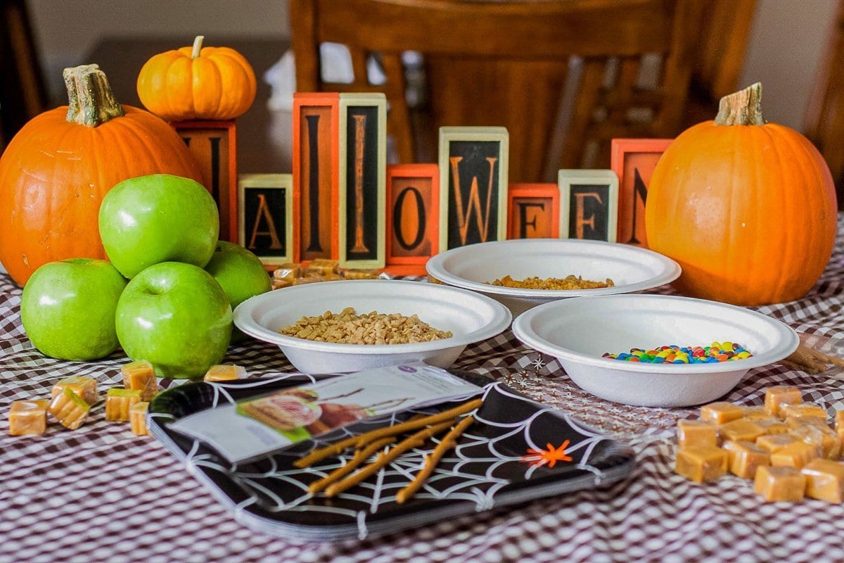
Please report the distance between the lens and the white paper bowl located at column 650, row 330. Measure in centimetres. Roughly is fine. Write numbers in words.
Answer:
ninety-one centimetres
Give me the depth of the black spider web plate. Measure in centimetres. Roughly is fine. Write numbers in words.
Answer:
sixty-eight centimetres
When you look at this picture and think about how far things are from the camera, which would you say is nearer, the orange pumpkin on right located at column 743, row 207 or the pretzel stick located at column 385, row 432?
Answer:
the pretzel stick
